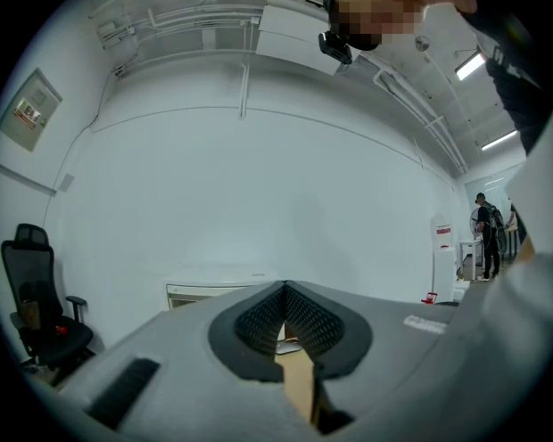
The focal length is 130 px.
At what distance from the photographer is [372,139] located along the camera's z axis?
43.06 inches

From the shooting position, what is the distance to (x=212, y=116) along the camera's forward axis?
775 millimetres

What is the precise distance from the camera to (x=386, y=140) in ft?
3.842

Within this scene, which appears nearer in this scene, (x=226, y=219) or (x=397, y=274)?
(x=226, y=219)

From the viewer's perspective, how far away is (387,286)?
855mm

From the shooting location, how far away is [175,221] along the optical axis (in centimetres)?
64.1

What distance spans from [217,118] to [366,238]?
1.384 m

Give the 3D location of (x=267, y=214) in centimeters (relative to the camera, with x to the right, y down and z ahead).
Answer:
(-5.2, -3.7, 75.0)

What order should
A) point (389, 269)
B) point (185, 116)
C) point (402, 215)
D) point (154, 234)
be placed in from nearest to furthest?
point (154, 234) → point (185, 116) → point (389, 269) → point (402, 215)

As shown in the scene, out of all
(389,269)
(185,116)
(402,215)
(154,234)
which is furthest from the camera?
(402,215)

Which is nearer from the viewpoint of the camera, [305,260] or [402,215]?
[305,260]

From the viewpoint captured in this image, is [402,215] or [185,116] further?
[402,215]

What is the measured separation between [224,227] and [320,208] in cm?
58.4

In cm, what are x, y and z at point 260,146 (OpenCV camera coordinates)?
(-10.4, -48.7, 80.9)

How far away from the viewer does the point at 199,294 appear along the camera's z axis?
1.210 feet

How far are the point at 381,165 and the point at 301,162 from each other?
88.9 centimetres

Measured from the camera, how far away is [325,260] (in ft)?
2.554

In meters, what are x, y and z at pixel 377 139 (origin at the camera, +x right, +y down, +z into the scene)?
(1.110, -0.896, 1.123)

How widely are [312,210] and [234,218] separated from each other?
1.529 ft

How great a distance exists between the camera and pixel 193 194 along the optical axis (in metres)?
0.683

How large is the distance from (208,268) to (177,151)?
2.457 feet

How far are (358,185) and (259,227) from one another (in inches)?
32.10

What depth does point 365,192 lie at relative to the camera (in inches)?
36.85
